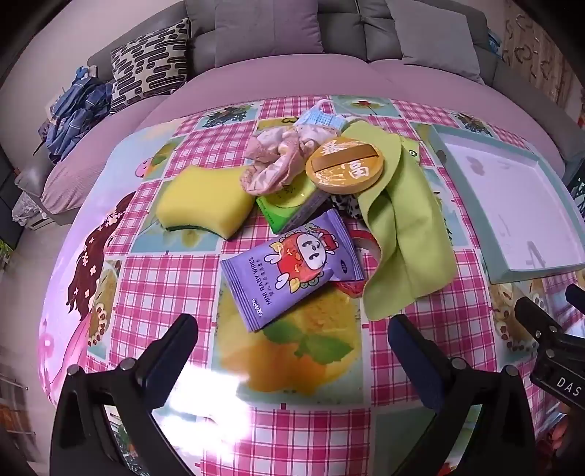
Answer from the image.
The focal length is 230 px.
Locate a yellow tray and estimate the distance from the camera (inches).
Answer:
I don't see a yellow tray.
Give a pixel on a baby wipes pack, and its distance along the optical axis in inches.
Answer:
(293, 271), 6.2 in
Depth to pixel (156, 150), please. Answer in inches.
Answer:
I'd say 12.6 in.
In the actual world, pixel (276, 139) is how far from pixel (368, 267), in inches?
Answer:
About 5.0 in.
What's the depth to the desk at (165, 293), in inches?
Answer:
7.3 in.
